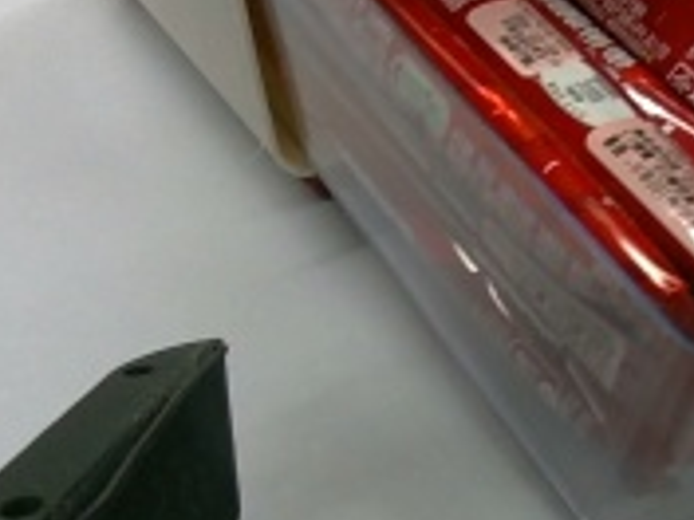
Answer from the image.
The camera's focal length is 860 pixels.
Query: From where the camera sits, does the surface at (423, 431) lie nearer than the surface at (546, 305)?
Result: no
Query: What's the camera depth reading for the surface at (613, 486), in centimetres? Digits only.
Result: 11.1
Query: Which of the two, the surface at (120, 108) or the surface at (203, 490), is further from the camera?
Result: surface at (120, 108)
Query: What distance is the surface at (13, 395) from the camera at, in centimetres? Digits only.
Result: 17.1
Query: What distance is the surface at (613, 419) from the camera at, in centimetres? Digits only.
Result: 10.3
